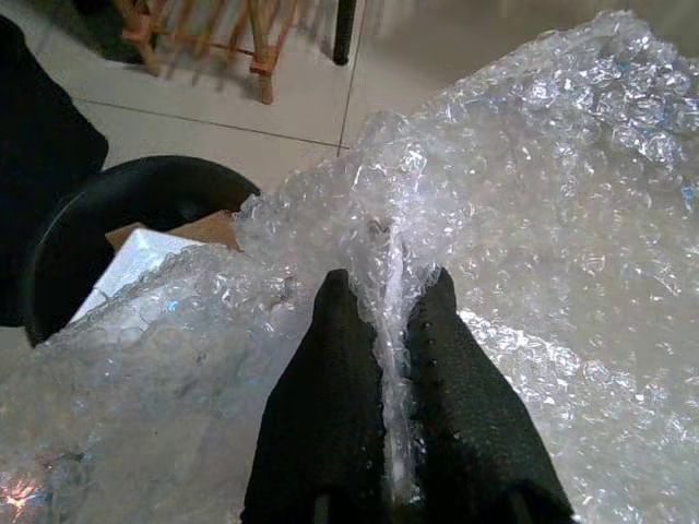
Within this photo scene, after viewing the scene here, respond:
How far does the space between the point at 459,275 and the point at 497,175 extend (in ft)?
0.093

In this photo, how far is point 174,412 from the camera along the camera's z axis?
10.0 cm

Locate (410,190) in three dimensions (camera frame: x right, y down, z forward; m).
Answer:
(0.013, -0.016, 0.100)

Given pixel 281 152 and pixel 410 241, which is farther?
pixel 281 152

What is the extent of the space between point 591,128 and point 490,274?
4.9 centimetres

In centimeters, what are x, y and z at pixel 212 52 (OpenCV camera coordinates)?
(-22.9, -34.1, 71.9)

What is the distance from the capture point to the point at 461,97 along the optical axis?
108mm

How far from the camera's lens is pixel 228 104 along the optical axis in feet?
2.301

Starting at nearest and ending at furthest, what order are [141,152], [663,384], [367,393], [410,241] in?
[367,393], [410,241], [663,384], [141,152]

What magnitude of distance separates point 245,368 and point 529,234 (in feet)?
0.272

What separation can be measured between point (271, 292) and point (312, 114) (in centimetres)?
64.9

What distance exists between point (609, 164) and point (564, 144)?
1.5 centimetres

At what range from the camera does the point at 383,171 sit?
10.2 centimetres

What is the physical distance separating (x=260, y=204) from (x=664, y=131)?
0.111 m

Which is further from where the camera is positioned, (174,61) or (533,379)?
(174,61)

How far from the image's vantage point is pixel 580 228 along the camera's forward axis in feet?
0.400

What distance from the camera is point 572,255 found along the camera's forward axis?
0.393 feet

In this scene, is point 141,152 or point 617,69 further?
point 141,152

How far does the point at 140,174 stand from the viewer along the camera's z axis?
1.390 feet

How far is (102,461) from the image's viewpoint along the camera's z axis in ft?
0.305

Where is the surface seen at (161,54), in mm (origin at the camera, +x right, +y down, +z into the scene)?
(-310, -334, 708)

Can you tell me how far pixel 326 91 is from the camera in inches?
28.54

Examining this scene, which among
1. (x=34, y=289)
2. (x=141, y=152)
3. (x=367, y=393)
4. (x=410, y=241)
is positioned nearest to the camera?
(x=367, y=393)
